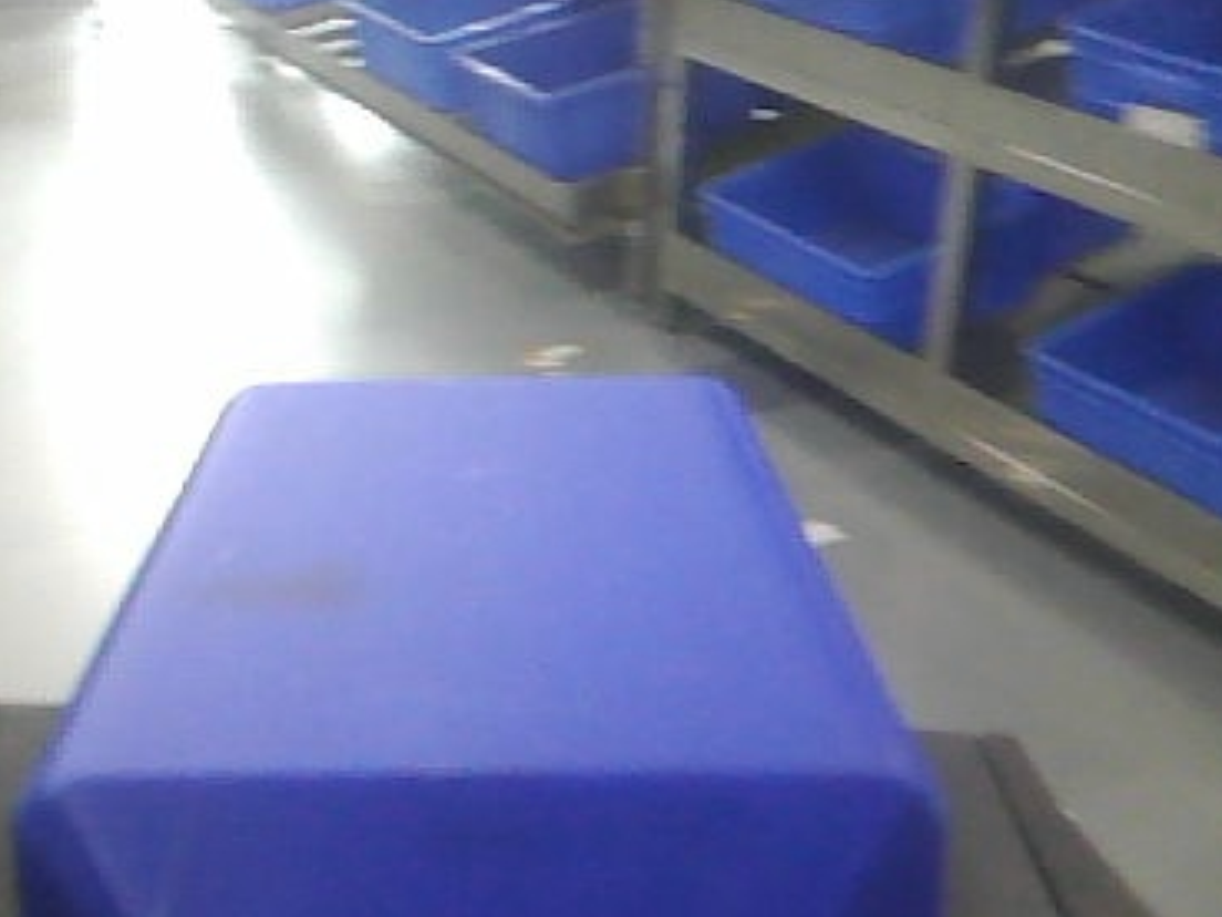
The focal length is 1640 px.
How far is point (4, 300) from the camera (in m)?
2.867
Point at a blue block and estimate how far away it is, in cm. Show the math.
Location: (483, 805)
Edges: (21, 862), (938, 862)
Apparent size = 938 - 21 = 917 px
Physical size ≈ 4.2 cm
Distance from the camera = focal length × physical size / apparent size = 1640 × 4.2 / 917 = 7.5 cm
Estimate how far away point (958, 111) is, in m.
1.813
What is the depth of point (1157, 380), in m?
1.913
